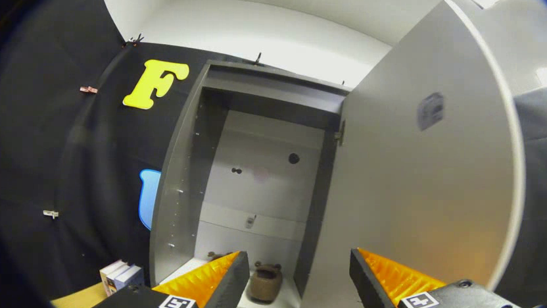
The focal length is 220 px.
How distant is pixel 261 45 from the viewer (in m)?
1.11

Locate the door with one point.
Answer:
[427,191]

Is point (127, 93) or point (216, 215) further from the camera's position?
point (127, 93)

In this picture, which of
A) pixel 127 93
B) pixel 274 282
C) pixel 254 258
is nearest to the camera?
pixel 274 282

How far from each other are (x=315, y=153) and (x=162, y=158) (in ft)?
2.10

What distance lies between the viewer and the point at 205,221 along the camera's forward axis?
0.66 m

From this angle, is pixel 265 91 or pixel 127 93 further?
pixel 127 93

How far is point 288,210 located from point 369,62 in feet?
4.07

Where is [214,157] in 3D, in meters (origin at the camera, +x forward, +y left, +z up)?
(0.707, 0.201, -0.013)

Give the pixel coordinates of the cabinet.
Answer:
[184, 178]

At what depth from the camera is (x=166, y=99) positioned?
2.958 ft

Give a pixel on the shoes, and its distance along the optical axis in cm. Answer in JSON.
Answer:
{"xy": [264, 282], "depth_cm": 44.6}

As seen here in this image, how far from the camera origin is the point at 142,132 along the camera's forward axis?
849 mm

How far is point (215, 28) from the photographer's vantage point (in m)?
1.09

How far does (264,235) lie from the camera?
2.154 feet

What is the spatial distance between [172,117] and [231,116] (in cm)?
34.1

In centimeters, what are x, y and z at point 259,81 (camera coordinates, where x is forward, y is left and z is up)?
(47.0, 3.6, 18.9)

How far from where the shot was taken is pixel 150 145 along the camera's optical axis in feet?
2.78

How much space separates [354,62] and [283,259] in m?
1.33

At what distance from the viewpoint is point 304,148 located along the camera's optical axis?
2.407 feet
